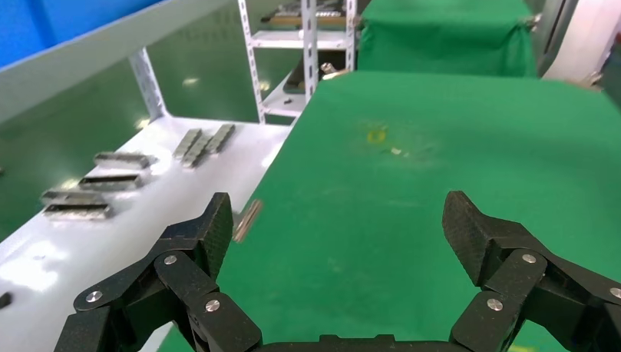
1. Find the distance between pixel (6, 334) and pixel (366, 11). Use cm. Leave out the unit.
129.3
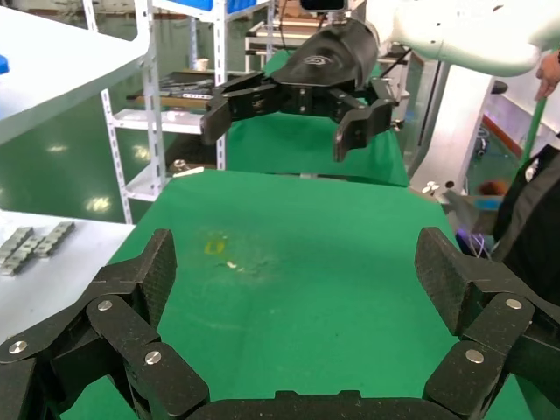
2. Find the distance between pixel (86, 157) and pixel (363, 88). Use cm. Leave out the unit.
260.7
